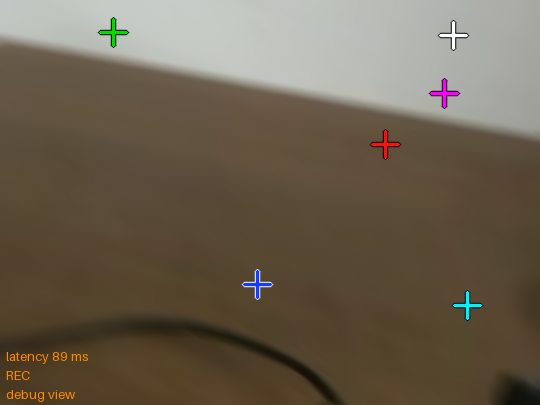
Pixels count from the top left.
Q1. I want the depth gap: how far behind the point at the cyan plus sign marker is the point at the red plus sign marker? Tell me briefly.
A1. by 15 cm

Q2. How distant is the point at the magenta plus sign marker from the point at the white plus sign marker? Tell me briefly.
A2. About 5 cm apart.

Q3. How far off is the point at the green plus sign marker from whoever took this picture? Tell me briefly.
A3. Around 63 cm.

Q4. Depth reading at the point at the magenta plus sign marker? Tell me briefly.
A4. 62 cm from the camera.

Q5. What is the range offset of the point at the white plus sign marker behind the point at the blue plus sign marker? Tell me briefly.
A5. The point at the white plus sign marker is 19 cm farther back.

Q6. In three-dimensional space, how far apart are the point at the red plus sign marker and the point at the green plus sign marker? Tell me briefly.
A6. I'd say 25 cm.

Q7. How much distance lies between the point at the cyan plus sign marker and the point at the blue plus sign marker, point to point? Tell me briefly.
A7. Close to 11 cm.

